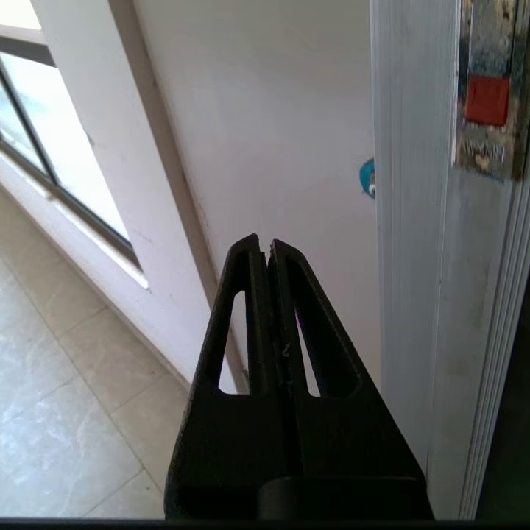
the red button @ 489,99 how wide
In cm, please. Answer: Roughly 1.3 cm.
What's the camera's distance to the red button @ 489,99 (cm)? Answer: Roughly 15.2 cm.
